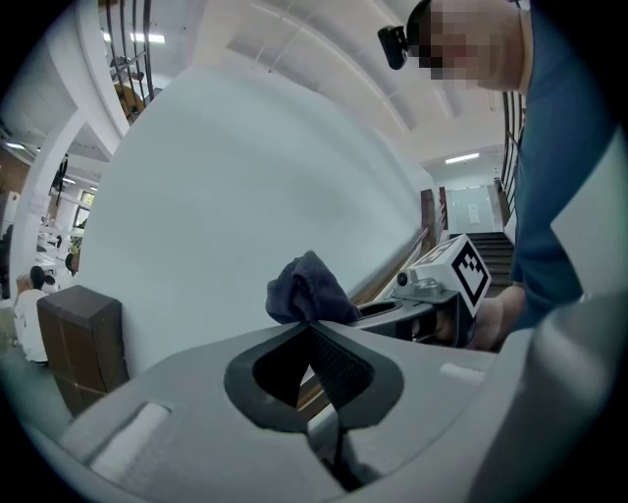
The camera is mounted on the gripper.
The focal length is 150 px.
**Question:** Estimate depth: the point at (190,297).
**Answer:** Maybe 29.1 cm.

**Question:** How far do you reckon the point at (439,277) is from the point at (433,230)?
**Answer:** About 176.7 cm.

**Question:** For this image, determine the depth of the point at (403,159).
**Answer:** Its depth is about 132.1 cm.

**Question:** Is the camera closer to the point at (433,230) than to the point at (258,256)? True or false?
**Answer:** false

